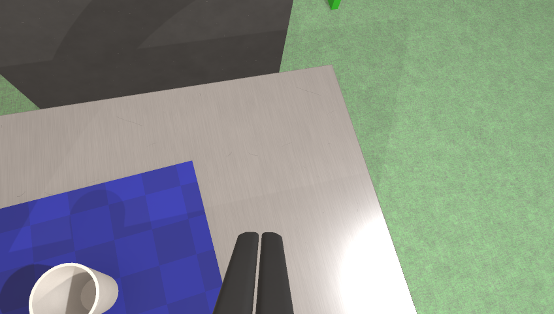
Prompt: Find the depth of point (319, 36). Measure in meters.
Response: roughly 1.725 meters

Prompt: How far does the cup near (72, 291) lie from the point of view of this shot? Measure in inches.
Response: roughly 16.0 inches

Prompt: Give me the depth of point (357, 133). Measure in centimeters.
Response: roughly 156.4 centimeters

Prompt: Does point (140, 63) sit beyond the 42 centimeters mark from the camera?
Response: yes

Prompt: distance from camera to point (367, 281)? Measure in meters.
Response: roughly 0.471 meters

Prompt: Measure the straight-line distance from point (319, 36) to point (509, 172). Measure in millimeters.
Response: roughly 1098 millimeters

